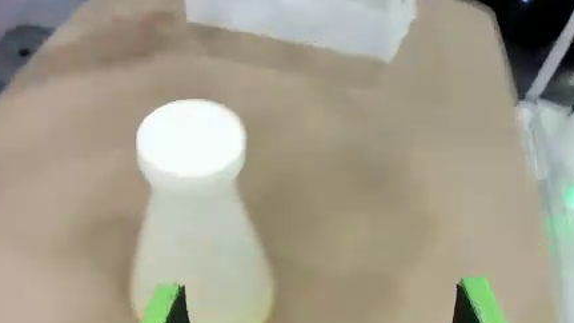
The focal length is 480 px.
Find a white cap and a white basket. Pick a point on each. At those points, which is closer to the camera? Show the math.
White cap: at (189, 142), depth ≈ 21.9 cm
White basket: at (353, 15), depth ≈ 54.4 cm
Compare the depths: 21.9 < 54.4
Answer: white cap
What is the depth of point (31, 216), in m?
0.35
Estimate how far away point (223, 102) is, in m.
0.49
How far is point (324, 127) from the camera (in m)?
0.49
